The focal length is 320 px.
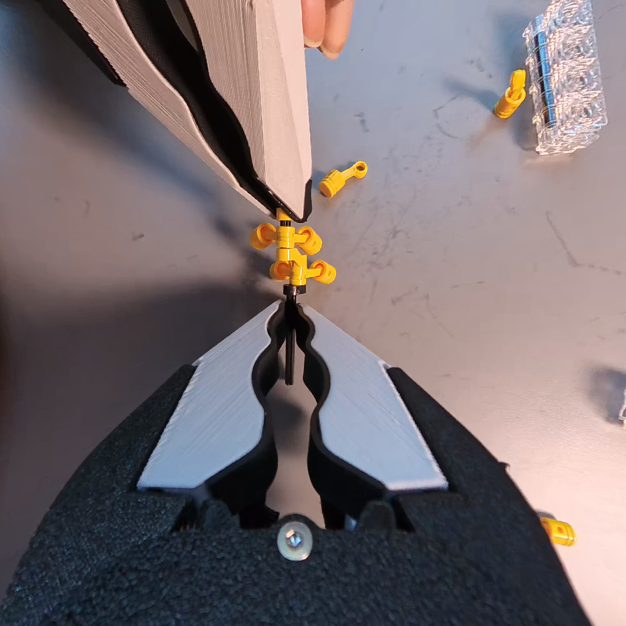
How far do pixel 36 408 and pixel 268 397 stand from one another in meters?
0.120

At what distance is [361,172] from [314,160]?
0.026 m

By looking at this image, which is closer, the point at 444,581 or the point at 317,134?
the point at 444,581

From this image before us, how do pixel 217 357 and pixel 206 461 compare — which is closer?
pixel 206 461

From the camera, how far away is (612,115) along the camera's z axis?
18.0cm

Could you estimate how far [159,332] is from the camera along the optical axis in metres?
0.158

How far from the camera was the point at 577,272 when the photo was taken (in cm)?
16.5

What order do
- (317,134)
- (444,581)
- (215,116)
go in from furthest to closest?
(317,134)
(215,116)
(444,581)

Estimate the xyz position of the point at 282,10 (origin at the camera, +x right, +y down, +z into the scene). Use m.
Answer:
(-0.007, -0.060, 0.068)

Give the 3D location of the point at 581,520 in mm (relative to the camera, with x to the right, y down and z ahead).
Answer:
(121, 95, 144)

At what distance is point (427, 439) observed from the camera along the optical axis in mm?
73

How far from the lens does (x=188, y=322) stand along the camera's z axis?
15.9 centimetres

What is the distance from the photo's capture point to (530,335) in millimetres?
159

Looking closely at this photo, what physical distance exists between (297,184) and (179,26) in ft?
0.155

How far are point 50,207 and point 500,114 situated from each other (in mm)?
243

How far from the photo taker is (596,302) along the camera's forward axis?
162 mm

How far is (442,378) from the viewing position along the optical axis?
155 mm

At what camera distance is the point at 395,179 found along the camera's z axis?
0.173m

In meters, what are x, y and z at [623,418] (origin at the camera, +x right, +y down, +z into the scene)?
(0.141, 0.050, 0.150)

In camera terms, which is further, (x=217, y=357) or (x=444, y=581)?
(x=217, y=357)

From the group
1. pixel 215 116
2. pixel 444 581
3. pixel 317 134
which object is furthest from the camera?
pixel 317 134

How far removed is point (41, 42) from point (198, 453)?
258 millimetres
